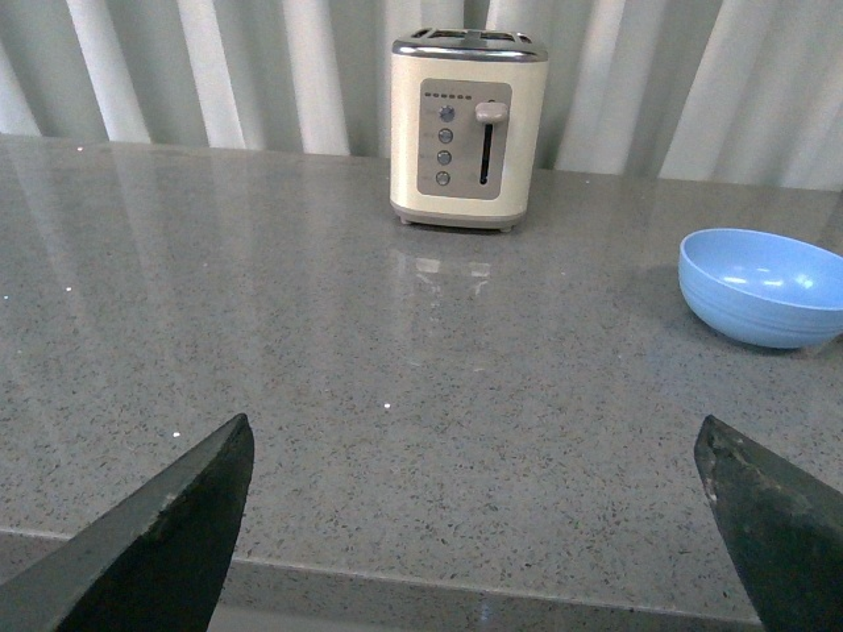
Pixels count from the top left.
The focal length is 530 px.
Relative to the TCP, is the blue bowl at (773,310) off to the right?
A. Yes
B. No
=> A
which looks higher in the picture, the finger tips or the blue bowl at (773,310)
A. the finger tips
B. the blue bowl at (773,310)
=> B
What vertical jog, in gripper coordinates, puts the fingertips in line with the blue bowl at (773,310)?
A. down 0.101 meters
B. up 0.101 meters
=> A
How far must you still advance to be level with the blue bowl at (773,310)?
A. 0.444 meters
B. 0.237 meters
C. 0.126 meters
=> B
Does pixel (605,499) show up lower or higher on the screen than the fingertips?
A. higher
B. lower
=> B
